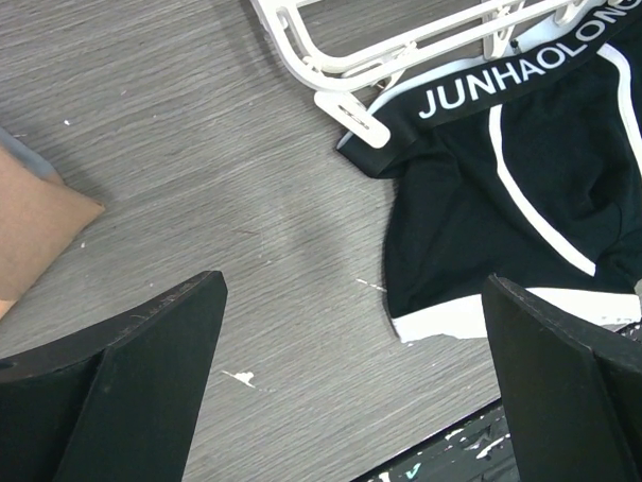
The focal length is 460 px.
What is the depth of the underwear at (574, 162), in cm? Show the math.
Physical span ≈ 21.8 cm
Edges: (518, 37), (640, 310)
Span in the image = sqrt((640 - 518)^2 + (310 - 37)^2) = 299 px
Depth = focal length * physical span / span in the image = 460 * 21.8 / 299 = 33.5 cm
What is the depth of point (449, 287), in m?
0.31
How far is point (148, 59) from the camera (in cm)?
27.6
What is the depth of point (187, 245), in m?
0.28
